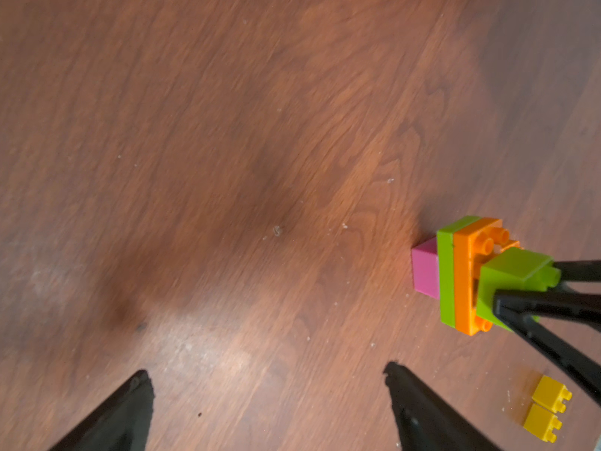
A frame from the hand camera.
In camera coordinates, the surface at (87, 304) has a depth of 0.10 metres.
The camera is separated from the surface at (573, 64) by 0.27 metres.
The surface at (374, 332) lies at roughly 0.18 metres from the camera.
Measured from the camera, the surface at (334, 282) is 0.16 metres away.
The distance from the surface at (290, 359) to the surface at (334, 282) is 0.05 metres.
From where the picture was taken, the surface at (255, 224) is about 0.13 metres away.
